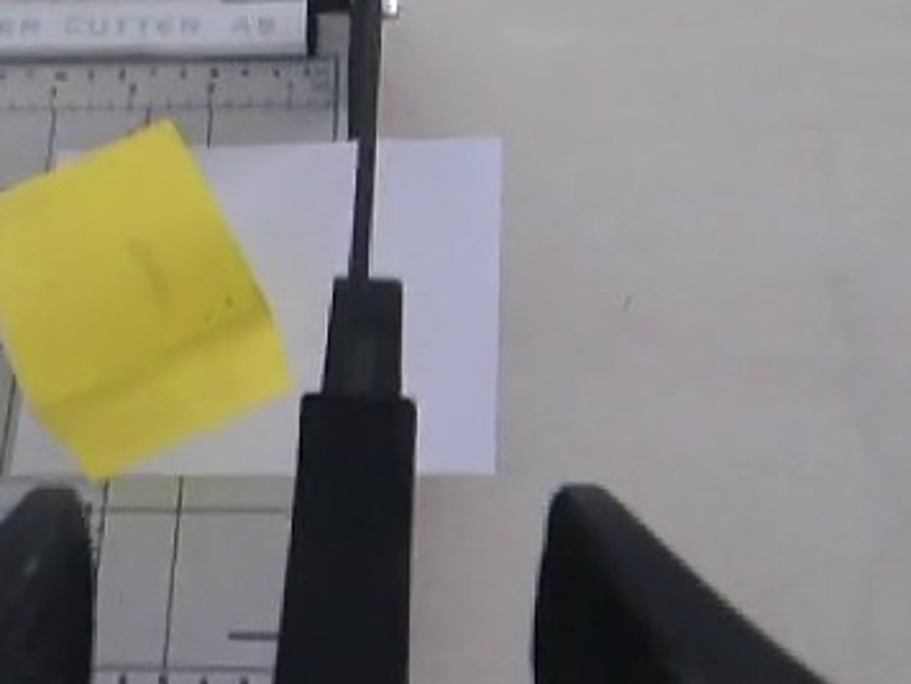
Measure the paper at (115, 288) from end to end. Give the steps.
Physical span ~ 8.0 cm
Edges: (59, 168), (186, 439)
Span in pixels = sqrt((186 - 59)**2 + (439 - 168)**2) = 299 px
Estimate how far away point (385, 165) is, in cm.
42.0
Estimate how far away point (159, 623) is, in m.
0.320
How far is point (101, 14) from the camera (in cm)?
40.8
